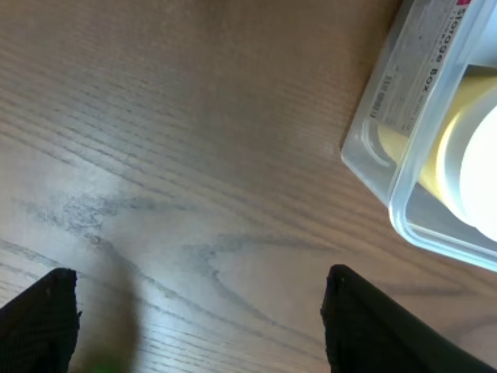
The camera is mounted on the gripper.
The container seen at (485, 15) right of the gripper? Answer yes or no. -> yes
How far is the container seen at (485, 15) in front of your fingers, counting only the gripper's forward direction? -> Approx. 11.2 centimetres.
